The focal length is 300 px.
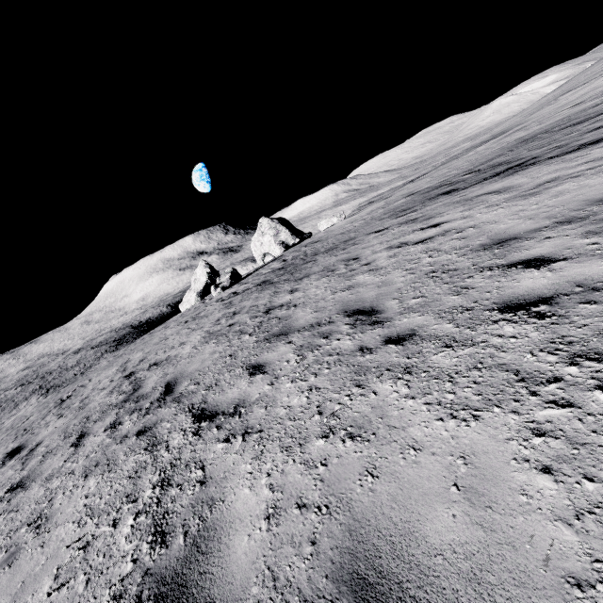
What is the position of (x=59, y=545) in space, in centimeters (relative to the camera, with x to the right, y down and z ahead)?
(-253, 256, 315)

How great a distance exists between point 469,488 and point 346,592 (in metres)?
0.93

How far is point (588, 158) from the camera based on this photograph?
6.59 m

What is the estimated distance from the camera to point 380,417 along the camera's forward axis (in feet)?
8.83

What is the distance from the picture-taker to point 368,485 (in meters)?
2.17

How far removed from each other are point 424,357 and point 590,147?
833 centimetres

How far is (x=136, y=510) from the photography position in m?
3.11

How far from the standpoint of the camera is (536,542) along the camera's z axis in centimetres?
150

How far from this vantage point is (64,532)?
332 cm

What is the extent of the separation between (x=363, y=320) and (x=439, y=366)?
181cm

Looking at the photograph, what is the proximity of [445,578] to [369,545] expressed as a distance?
0.44 m

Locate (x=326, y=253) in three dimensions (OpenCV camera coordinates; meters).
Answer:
(1.01, -1.93, 12.23)

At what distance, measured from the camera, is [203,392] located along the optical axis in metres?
5.01

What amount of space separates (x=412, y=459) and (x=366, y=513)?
0.49 m

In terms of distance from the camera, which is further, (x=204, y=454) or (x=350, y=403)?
(x=204, y=454)

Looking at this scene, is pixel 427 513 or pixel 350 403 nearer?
pixel 427 513

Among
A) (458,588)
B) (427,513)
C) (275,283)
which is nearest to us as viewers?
(458,588)

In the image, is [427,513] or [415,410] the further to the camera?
[415,410]

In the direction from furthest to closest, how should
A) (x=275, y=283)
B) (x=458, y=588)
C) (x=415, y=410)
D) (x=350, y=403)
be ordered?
(x=275, y=283) → (x=350, y=403) → (x=415, y=410) → (x=458, y=588)

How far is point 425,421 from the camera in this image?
2.43m

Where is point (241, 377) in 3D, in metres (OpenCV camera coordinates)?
(-0.96, 1.22, 4.85)

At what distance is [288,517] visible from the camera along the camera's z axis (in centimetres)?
224

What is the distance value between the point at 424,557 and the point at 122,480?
12.0ft
